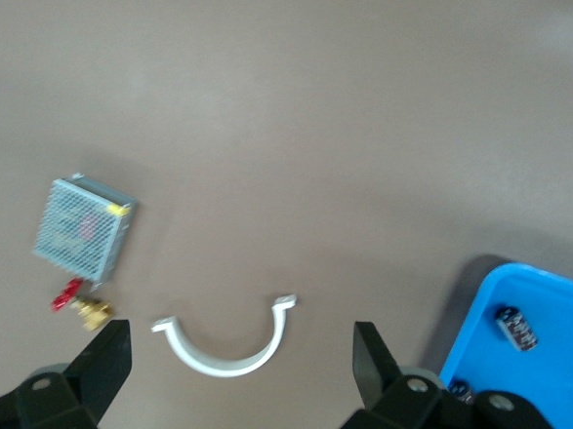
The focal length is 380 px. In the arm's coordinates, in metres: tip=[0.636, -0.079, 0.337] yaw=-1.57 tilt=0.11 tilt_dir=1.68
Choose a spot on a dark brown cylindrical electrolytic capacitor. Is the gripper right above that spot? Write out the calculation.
Dark brown cylindrical electrolytic capacitor: pixel (512, 324)
Spot straight below the gripper: (287, 220)
Error right in the picture: about 0.271 m
Error up in the picture: about -0.124 m
Picture right, in the arm's axes = (cos(yaw), sin(yaw)) = (cos(-1.57), sin(-1.57)) = (0.001, -1.000)
Picture up, in the arm's axes = (-sin(yaw), cos(yaw)) = (1.000, 0.001)
Move = error right * picture right + error up * picture up = 0.271 * (0.001, -1.000) + (-0.124) * (1.000, 0.001) = (-0.124, -0.271) m
Target = tip + move = (0.636, -0.079) + (-0.124, -0.271) = (0.512, -0.350) m
Length of the move = sqrt((-0.124)^2 + (-0.271)^2) = 0.298 m
Lined up (within 0.02 m)? 0.298 >= 0.02, so no
